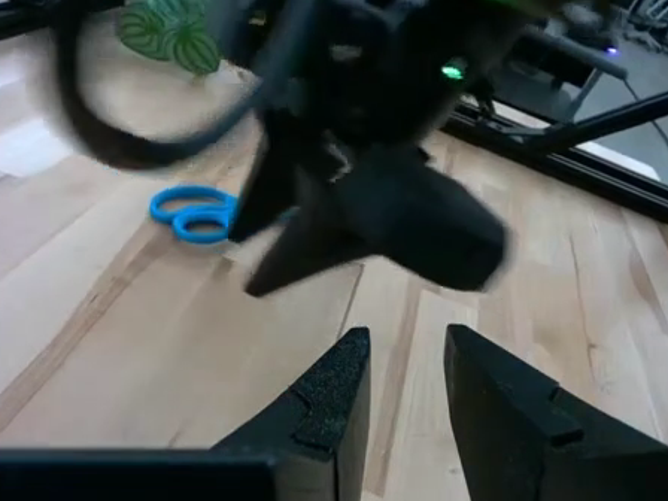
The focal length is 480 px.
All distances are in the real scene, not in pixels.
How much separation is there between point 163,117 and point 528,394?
15.95 inches

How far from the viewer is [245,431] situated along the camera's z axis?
0.063 m

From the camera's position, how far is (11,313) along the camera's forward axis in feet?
0.793

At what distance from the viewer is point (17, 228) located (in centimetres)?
28.3

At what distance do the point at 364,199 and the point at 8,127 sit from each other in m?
0.315

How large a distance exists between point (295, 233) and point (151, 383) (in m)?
0.105

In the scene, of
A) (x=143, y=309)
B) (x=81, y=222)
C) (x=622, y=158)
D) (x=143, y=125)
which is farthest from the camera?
(x=622, y=158)

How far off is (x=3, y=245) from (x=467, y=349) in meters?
0.275

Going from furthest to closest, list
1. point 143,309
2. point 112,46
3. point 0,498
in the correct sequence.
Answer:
1. point 112,46
2. point 143,309
3. point 0,498

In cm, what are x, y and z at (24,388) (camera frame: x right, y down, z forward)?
(-13.5, 6.0, 21.6)

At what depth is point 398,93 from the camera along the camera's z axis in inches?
7.46

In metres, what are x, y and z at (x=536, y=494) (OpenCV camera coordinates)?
(0.026, 0.032, 0.060)

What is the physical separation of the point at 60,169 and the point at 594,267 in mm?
436

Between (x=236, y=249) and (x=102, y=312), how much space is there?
0.090m

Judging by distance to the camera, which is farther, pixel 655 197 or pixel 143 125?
pixel 655 197

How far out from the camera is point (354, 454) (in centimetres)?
7.3

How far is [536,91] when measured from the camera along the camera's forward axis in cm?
98.8

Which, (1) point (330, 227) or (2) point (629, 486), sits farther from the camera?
(1) point (330, 227)

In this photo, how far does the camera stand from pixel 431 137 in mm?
537

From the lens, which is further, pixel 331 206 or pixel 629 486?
pixel 331 206

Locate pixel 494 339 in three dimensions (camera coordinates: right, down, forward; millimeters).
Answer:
(109, 60, 322)

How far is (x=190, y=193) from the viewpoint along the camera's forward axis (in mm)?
345

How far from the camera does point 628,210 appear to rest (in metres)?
0.544
